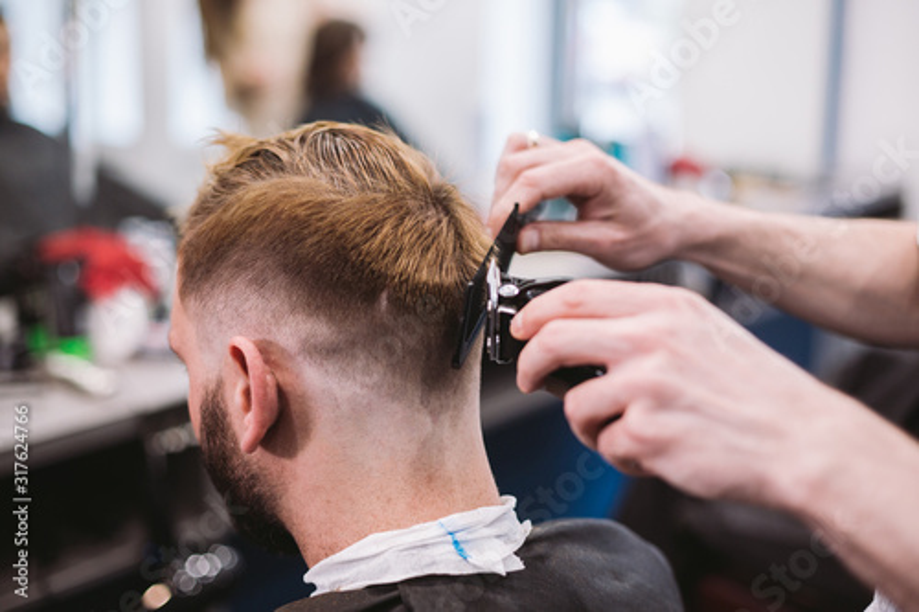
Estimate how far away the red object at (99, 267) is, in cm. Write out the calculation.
Edges: (39, 244), (158, 293)
Real size ≈ 34.2 cm
Size in the image = √((158 − 39)² + (293 − 244)²) = 129 px
Focal length ≈ 780 px
Distance = focal length × real size / size in the image = 780 × 34.2 / 129 = 206.8 cm
